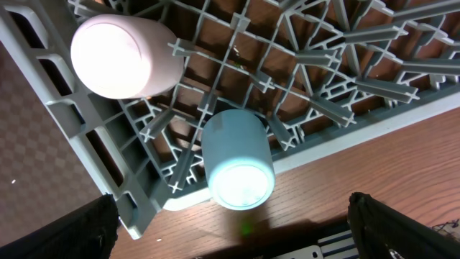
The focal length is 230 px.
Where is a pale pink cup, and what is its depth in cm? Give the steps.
Position in the image: (126, 67)
Edge pixels: (127, 16), (127, 98)
Apparent size = 98 − 16 = 82 px
Real size ≈ 5.6 cm
Depth = focal length × real size ÷ apparent size = 230 × 5.6 ÷ 82 = 15.7 cm
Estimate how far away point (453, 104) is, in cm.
25.0
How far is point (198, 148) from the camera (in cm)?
28.6
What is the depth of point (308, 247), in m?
0.319
